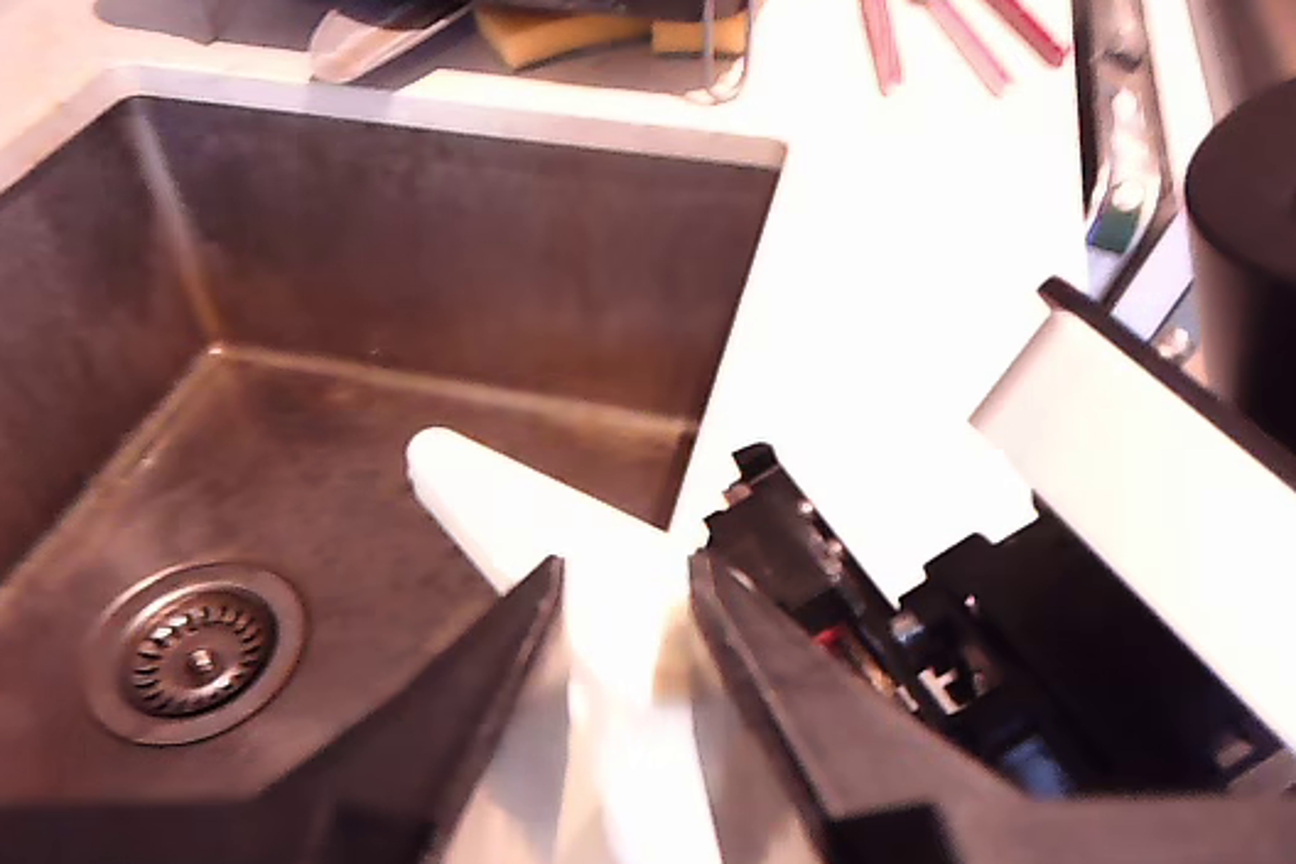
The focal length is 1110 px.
Width across the drain at [192, 651], please. A rough figure will do.
112mm

Report the depth value at the drain at [192, 651]. A rough figure will do.
591mm

